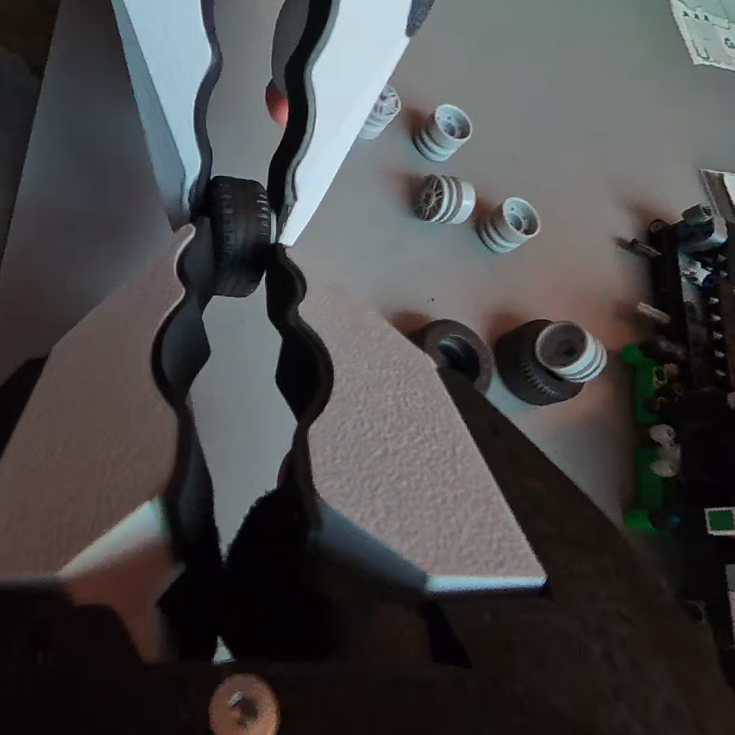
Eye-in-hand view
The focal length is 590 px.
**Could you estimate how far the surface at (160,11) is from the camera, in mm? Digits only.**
116

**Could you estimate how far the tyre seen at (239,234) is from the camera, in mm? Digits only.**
135

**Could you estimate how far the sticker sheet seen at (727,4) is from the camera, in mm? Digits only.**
420

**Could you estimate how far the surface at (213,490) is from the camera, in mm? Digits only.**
162

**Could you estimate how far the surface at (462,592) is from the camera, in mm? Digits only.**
69

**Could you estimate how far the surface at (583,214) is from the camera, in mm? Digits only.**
282

